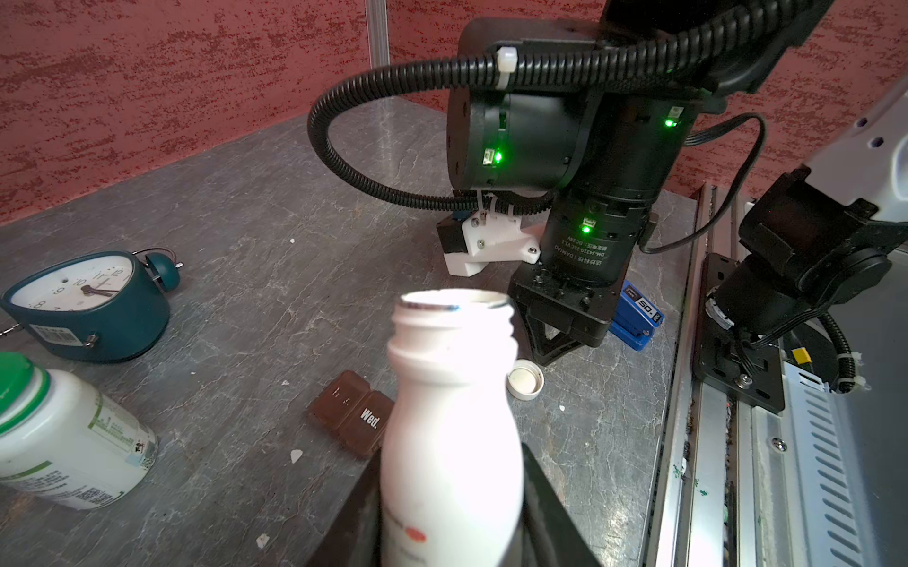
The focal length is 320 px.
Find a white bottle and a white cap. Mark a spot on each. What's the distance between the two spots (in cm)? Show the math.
White bottle: pixel (452, 459), depth: about 6.3 cm
White cap: pixel (525, 376), depth: about 29.1 cm
Gap across the image: about 8.3 cm
Depth gap = 29.1 - 6.3 = 22.8 cm
Distance = sqrt(gap across the image^2 + depth gap^2) = sqrt(8.3^2 + 22.8^2) = 24.3 cm
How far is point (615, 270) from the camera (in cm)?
20.2
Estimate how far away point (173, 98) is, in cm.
48.0
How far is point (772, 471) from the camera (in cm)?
25.2
